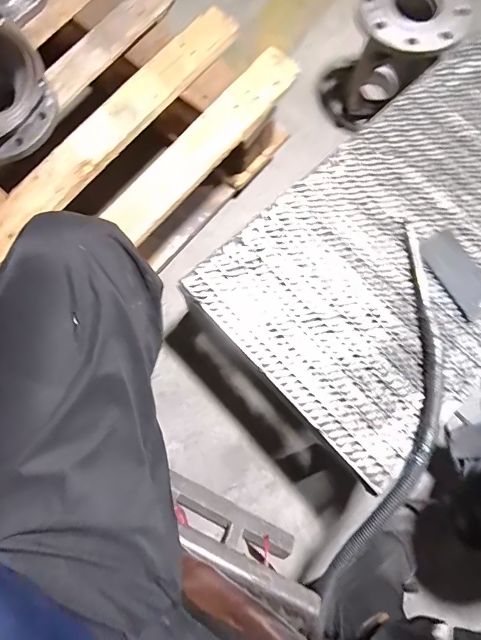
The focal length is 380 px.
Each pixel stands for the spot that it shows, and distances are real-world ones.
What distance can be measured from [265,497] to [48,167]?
690 millimetres

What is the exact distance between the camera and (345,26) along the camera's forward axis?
2.730ft

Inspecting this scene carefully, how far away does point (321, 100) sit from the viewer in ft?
2.804

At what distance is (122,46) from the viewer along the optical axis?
0.662 m

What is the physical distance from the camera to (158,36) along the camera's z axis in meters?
0.687

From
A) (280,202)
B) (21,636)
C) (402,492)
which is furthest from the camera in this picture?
(280,202)

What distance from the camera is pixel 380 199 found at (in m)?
0.597

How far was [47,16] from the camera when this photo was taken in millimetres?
654

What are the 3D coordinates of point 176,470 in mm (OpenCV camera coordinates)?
(-116, 267, 683)

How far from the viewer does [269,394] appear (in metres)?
0.732

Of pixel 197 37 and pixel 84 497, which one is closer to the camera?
pixel 84 497

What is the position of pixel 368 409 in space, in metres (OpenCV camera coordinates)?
(0.174, 0.122, 0.535)

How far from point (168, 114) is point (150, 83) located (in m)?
0.059

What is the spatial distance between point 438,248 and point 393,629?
1.666 ft

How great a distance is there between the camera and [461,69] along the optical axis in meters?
0.629

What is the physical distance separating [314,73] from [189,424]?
31.92 inches

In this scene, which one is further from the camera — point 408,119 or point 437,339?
point 408,119

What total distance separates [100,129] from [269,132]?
0.328 meters

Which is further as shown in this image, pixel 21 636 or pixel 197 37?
pixel 197 37

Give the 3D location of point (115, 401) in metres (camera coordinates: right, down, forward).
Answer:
(-0.118, 0.077, 0.355)

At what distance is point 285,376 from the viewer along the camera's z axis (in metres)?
0.536

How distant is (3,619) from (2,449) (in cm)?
13.2

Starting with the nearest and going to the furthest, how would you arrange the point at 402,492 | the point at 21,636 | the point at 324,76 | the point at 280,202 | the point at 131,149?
the point at 21,636 → the point at 402,492 → the point at 280,202 → the point at 131,149 → the point at 324,76
